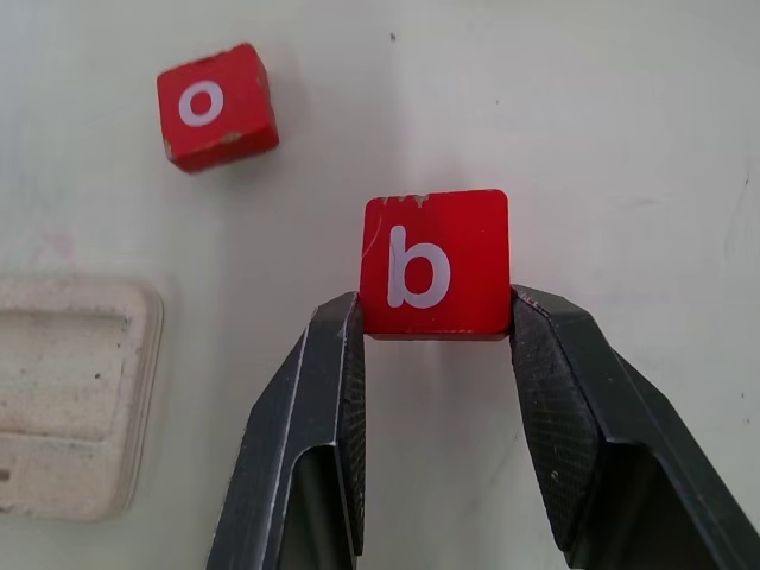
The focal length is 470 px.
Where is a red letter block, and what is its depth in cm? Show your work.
Pixel: (436, 248)
Opposite edges: (362, 264), (508, 264)
Size in the image = 508 - 362 = 146 px
Real size ≈ 3.2 cm
Distance = focal length * real size / size in the image = 470 * 3.2 / 146 = 10.3 cm
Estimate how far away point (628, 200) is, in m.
0.11
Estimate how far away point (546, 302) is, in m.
0.09
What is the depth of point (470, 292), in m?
0.10
